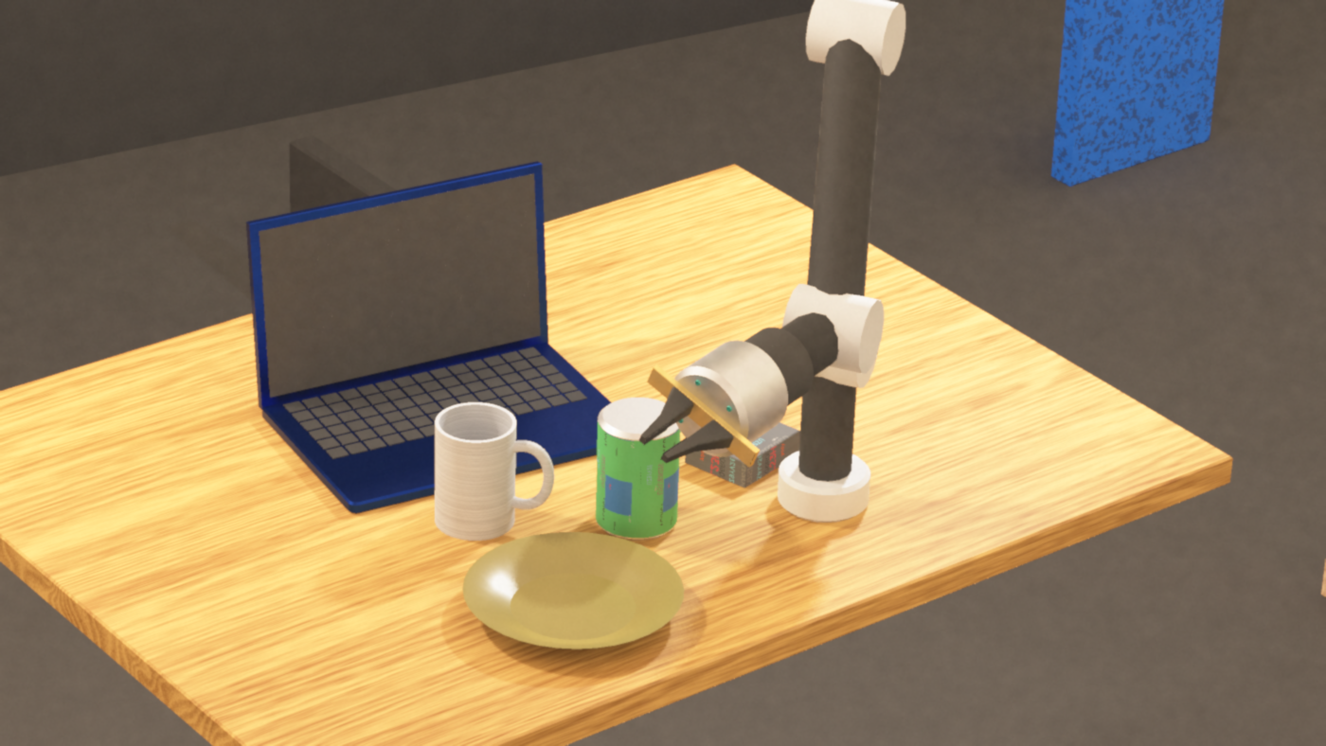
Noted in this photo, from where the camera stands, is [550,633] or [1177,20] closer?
[550,633]

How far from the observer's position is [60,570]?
11.890 ft

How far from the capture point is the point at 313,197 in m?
5.59

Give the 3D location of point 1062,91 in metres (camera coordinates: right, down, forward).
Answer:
(0.598, -0.422, 6.188)

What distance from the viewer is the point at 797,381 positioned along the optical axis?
3.36m

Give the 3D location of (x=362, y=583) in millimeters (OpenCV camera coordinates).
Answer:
(-263, 185, 3620)

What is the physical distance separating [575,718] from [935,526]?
45.2cm

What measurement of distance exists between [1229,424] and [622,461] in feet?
6.93

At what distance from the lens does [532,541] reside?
365.4cm

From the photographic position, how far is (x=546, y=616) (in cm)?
357.4

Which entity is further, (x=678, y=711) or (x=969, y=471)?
(x=678, y=711)

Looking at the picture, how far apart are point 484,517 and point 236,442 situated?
0.29m

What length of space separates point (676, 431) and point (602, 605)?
0.583 feet

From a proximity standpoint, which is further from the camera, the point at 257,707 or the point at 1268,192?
the point at 1268,192

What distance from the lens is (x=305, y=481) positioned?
3.77 m

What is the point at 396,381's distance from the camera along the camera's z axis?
391.6cm

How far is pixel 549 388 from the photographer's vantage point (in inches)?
154.03
